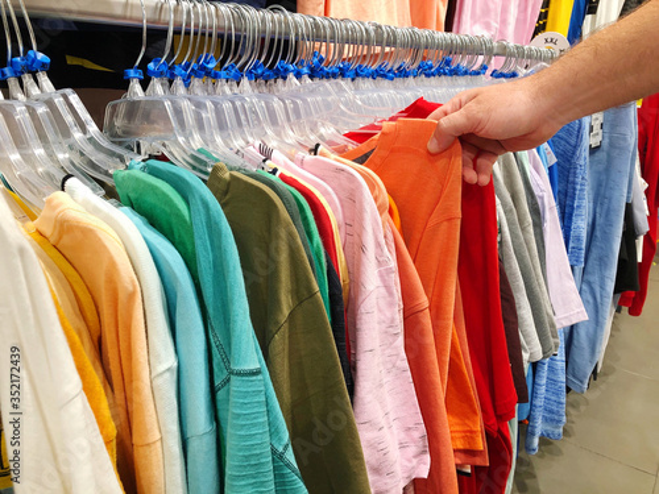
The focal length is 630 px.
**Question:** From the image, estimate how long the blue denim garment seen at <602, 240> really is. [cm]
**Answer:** roughly 86.3 cm

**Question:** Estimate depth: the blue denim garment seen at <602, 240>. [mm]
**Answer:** roughly 1899 mm

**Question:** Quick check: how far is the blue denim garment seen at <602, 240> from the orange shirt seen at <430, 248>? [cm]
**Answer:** roughly 104.2 cm

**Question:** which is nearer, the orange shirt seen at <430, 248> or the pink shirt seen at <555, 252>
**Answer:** the orange shirt

